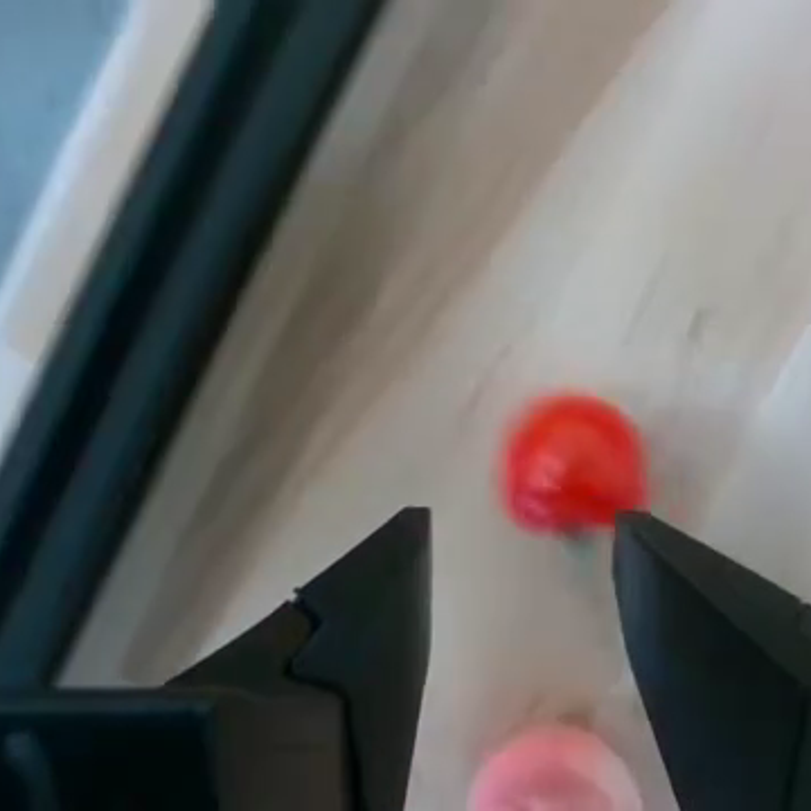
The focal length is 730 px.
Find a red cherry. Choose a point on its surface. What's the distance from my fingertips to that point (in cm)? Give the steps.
Where the fingertips would meet: at (527, 543), depth ≈ 11.0 cm
Red cherry: at (575, 460), depth ≈ 11.5 cm
Forward = object depth - fingertip depth = 11.5 - 11.0 = 0.5 cm
Right of the fingertips ≈ 0.8 cm
Down from the fingertips ≈ -1.2 cm
Distance = √(forward² + right² + down²) = √(0.5² + 0.8² + (-1.2)²) = 1.5 cm
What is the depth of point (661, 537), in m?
0.09
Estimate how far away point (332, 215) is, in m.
0.12
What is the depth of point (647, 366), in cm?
12.0
